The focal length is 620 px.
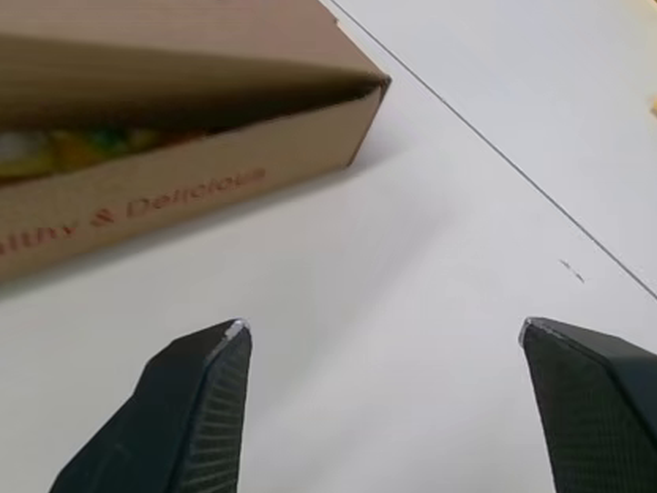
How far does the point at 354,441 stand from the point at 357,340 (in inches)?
1.26

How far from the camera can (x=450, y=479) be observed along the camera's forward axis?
0.16m

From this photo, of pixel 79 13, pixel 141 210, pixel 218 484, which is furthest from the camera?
pixel 141 210

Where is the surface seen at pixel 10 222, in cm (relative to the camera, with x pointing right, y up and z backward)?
(-7.6, 0.6, -14.9)

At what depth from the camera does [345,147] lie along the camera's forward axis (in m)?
0.22

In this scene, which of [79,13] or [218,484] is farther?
[79,13]

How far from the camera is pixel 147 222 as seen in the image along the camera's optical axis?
18.2 centimetres

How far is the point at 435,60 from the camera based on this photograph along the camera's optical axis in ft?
0.96

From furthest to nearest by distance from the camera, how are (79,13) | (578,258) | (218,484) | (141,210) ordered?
(578,258)
(141,210)
(79,13)
(218,484)

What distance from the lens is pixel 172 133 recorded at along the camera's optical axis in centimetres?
17.6

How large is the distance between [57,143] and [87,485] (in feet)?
0.39

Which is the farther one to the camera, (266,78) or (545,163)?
(545,163)

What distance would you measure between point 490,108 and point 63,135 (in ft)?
0.62

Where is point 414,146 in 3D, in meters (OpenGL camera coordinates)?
(0.035, 0.040, -0.251)

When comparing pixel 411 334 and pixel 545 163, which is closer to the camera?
pixel 411 334

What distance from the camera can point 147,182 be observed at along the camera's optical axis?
0.17 metres

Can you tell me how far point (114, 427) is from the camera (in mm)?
67

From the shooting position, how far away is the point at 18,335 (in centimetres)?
15.7

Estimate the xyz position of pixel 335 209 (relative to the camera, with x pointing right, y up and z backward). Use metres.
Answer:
(0.003, 0.013, -0.217)

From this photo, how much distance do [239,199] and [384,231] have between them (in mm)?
51

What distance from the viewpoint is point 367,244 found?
210 mm

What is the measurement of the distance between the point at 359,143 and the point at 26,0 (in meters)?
0.12

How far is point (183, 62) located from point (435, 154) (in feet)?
0.40
